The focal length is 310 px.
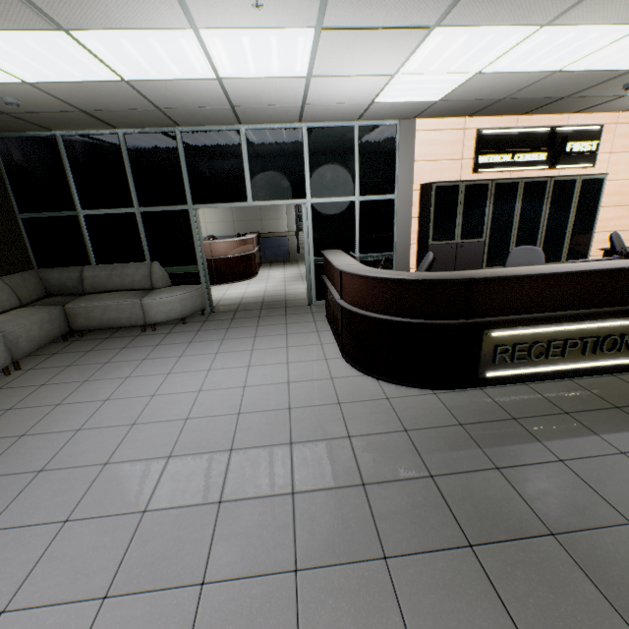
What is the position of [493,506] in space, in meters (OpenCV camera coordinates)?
(1.15, 1.24, 2.02)

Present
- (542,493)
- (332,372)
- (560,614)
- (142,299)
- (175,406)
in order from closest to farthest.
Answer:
(560,614) → (542,493) → (175,406) → (332,372) → (142,299)

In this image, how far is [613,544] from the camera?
5.79ft

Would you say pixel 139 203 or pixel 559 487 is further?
pixel 139 203

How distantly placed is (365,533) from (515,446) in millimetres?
1451

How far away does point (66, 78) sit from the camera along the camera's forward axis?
10.7 feet

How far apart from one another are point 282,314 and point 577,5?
504 cm

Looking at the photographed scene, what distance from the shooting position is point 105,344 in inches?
197

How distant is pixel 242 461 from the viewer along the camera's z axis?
98.5 inches

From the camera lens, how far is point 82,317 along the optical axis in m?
5.24

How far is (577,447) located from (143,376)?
4438 mm

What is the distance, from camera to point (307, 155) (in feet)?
18.4

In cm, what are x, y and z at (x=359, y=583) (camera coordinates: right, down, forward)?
(23, 141, 165)

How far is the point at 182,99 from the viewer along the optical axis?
13.3 ft

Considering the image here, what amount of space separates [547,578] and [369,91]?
4.98 m

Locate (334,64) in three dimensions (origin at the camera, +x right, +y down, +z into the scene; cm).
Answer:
(21, -261, 328)

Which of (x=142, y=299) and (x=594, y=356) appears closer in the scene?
(x=594, y=356)

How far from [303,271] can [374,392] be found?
23.4ft

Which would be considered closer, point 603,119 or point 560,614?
point 560,614

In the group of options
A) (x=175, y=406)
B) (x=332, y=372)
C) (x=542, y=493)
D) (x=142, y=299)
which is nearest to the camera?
(x=542, y=493)

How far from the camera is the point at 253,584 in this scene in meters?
1.67

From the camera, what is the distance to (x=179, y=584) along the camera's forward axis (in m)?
1.69

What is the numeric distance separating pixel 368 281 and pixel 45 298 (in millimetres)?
5840
